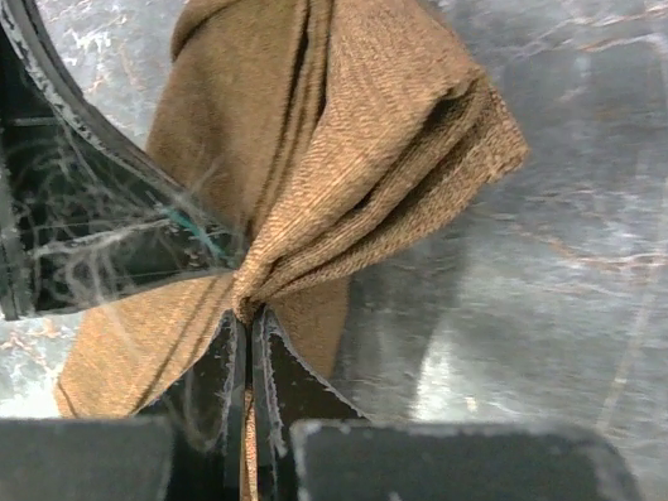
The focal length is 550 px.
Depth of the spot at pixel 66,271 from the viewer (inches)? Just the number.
6.5

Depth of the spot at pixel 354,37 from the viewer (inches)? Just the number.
6.0

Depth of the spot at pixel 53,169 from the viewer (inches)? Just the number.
6.0

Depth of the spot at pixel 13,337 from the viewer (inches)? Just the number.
12.8

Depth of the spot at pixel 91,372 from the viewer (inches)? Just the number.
8.8

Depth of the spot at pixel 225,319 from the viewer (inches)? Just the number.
5.1

